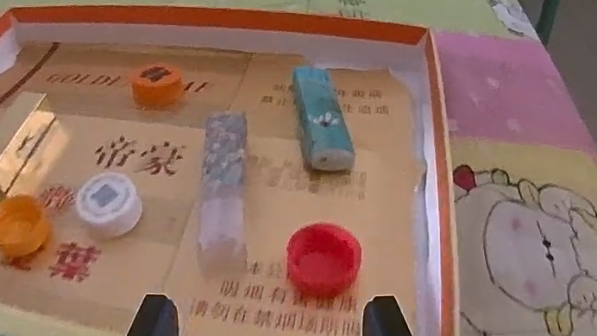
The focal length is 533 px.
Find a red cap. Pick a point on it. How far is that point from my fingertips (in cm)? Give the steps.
Where the fingertips would meet: pixel (278, 318), depth ≈ 12.9 cm
Red cap: pixel (323, 255), depth ≈ 22.2 cm
Ahead = object depth - fingertip depth = 22.2 - 12.9 = 9.3 cm
Right of the fingertips ≈ 2.0 cm
Down from the fingertips ≈ -0.1 cm
Total distance = √(ahead² + right² + down²) = √(9.3² + 2.0² + (-0.1)²) = 9.5 cm
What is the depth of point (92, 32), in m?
0.354
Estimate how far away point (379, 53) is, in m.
0.324
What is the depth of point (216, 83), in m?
0.323
